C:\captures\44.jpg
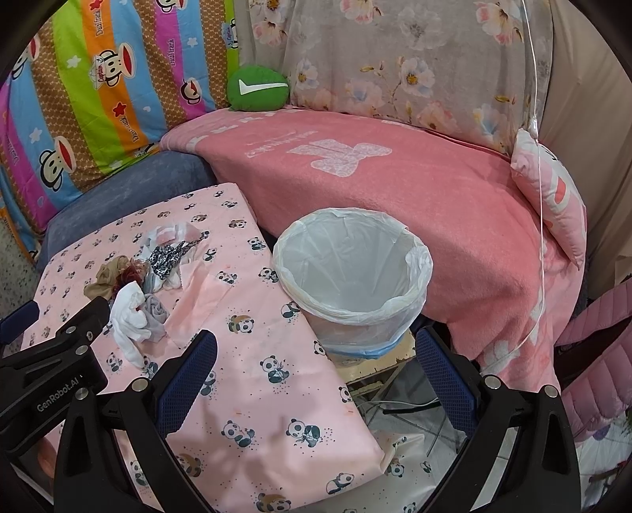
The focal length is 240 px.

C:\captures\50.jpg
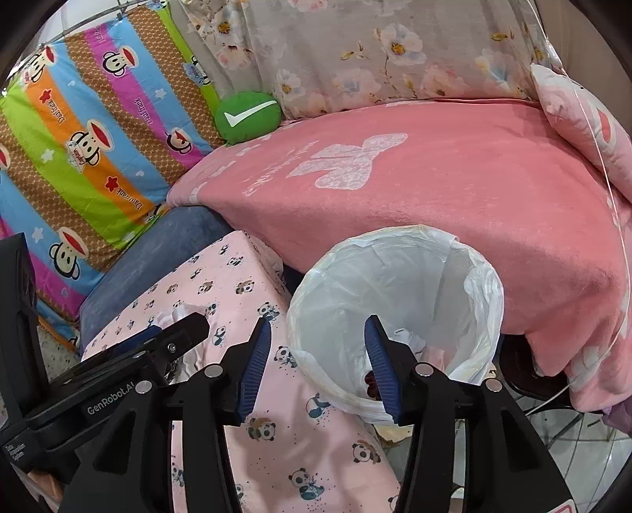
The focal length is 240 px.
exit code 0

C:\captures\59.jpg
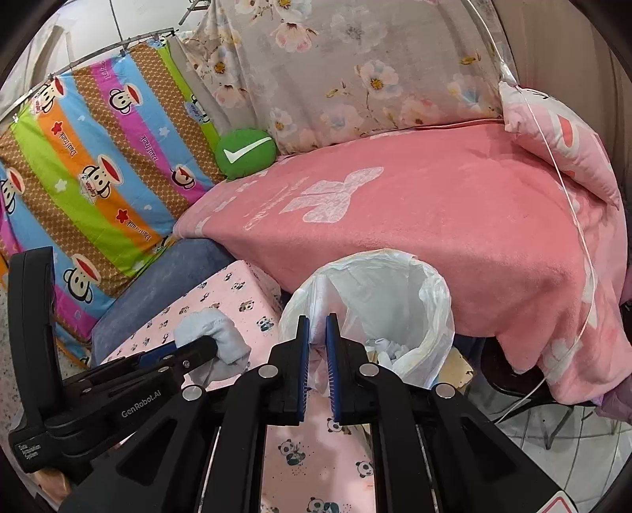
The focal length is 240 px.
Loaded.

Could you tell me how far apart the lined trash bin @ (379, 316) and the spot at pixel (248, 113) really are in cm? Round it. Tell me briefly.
Around 126cm.
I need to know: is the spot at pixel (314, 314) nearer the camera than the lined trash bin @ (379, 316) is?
Yes
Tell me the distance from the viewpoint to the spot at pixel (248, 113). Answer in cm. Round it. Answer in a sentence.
The spot at pixel (248, 113) sits about 113cm away.
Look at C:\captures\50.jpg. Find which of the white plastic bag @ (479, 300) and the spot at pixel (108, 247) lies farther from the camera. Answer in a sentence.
It's the spot at pixel (108, 247).
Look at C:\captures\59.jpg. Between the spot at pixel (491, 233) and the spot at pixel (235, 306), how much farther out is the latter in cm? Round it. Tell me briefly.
About 17cm further away.
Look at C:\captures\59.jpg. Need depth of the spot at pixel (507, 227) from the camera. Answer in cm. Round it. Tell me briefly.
29cm, roughly.
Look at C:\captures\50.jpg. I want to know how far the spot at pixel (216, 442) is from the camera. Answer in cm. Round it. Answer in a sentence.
The camera is 5cm from the spot at pixel (216, 442).
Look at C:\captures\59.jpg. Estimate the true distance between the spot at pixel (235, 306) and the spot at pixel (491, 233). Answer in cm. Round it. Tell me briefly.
Estimated: 48cm.
